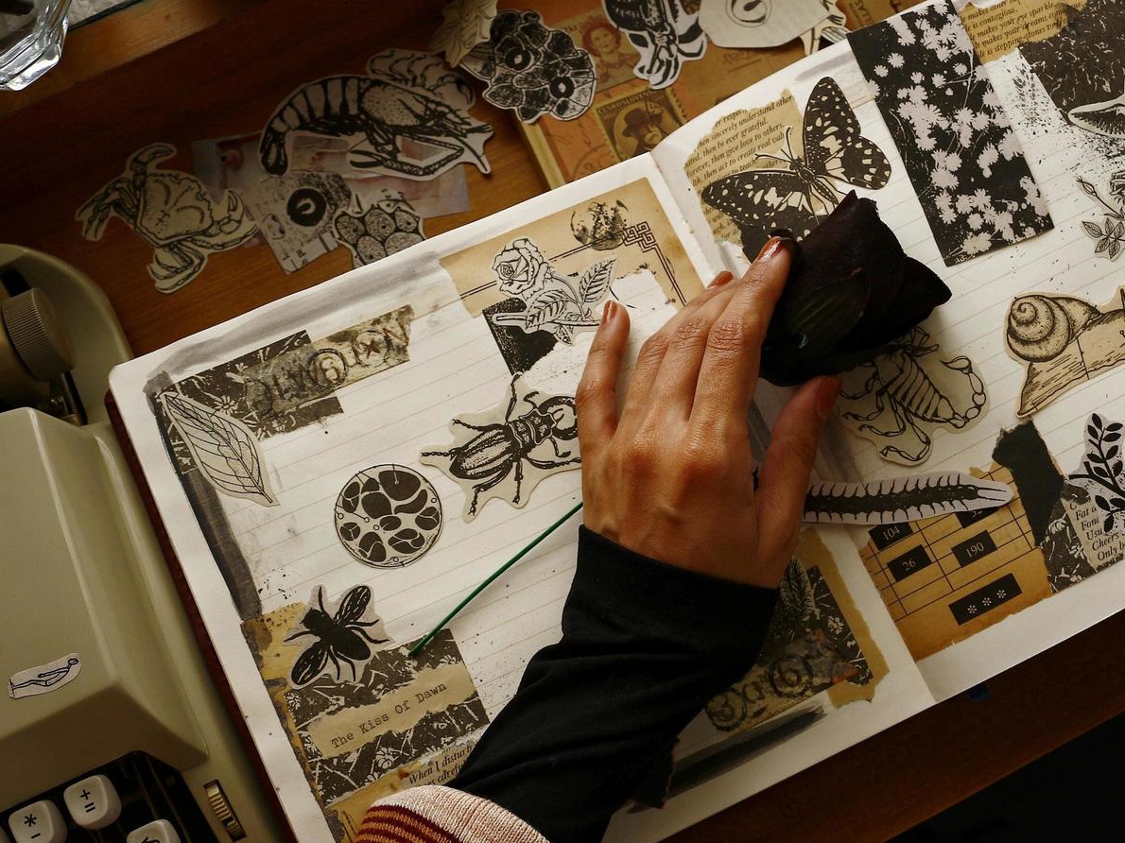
> Is the lobster cutout at (386, 117)'s width under 8cm? Answer yes or no.
Yes.
> Longest visible extent of the lobster cutout at (386, 117)? Round it.
10cm.
> The lobster cutout at (386, 117) is how far from the camera? Round it.
52cm.
